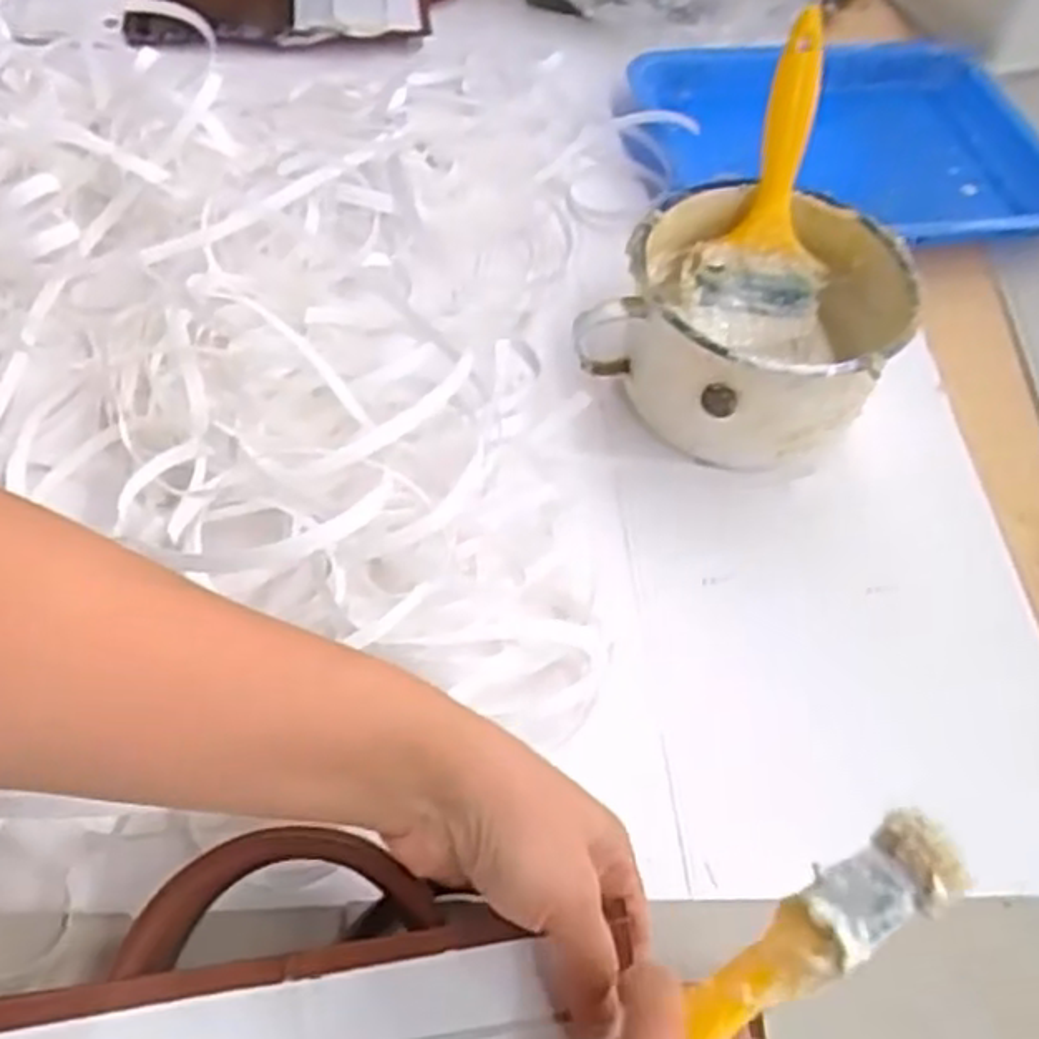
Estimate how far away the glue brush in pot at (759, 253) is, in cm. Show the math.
Opposite edges: (805, 6), (807, 359)
Actual span ≈ 18.8 cm
Apparent span = √((807 - 805)² + (359 - 6)²) = 353 px
Focal length ≈ 1080 px
Depth = focal length × actual span / apparent span = 1080 × 18.8 / 353 = 57.5 cm
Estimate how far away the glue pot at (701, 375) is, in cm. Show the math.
Opposite edges: (845, 207), (681, 453)
Actual span ≈ 15.8 cm
Apparent span = √((845 - 681)² + (453 - 207)²) = 296 px
Depth = focal length × actual span / apparent span = 1080 × 15.8 / 296 = 57.6 cm
